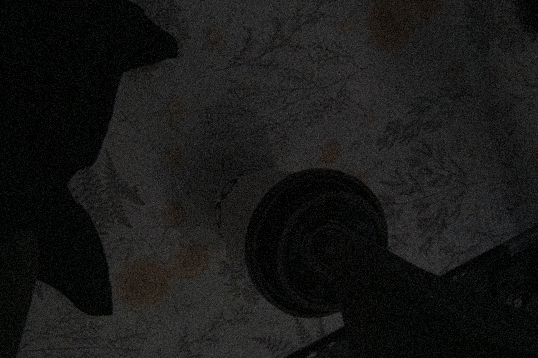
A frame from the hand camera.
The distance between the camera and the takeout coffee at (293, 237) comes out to 27.6 cm.
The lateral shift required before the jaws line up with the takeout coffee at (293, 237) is 5.6 cm to the right.
